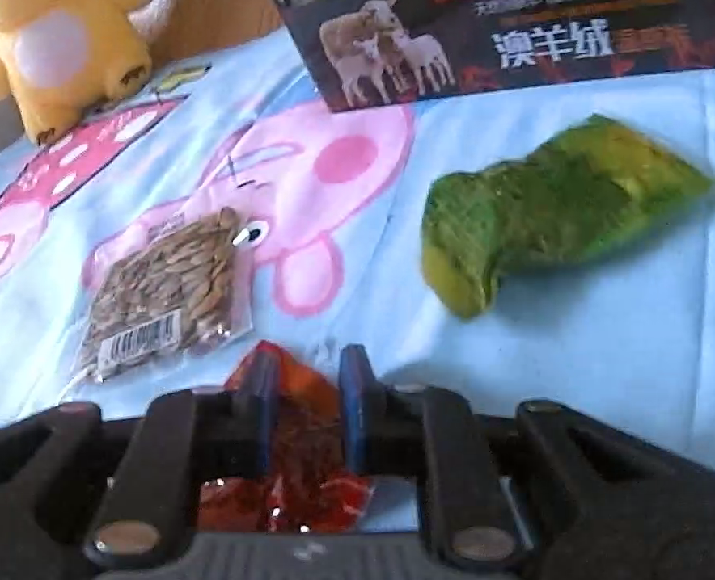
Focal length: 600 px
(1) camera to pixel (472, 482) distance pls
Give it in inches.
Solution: 2.8 in
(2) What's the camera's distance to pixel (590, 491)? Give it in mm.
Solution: 66 mm
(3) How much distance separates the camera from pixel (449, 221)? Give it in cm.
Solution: 18.2 cm
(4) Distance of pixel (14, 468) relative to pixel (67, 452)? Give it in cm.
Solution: 0.9 cm
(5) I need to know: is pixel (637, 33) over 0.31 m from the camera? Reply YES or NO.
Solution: NO
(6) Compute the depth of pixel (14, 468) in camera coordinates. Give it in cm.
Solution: 7.3 cm
